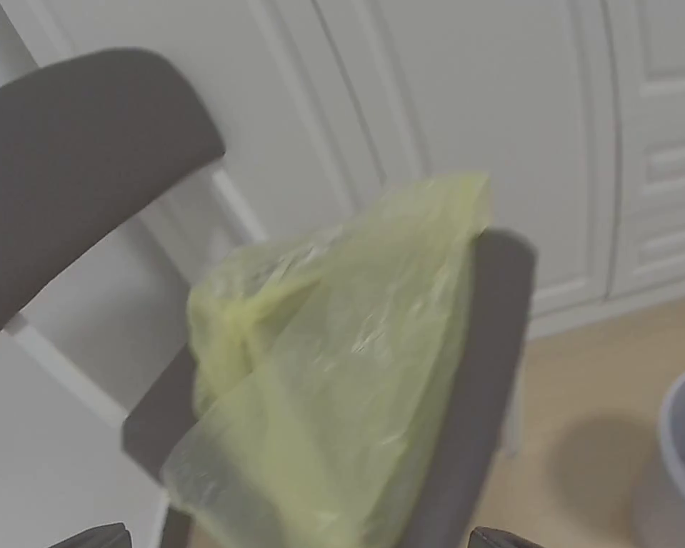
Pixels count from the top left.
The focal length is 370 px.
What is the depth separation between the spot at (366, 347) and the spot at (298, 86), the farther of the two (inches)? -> 9.8 inches
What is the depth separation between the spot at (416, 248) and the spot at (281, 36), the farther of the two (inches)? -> 5.9 inches
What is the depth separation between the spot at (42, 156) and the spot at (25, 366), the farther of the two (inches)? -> 6.5 inches
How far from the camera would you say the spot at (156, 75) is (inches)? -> 16.6 inches
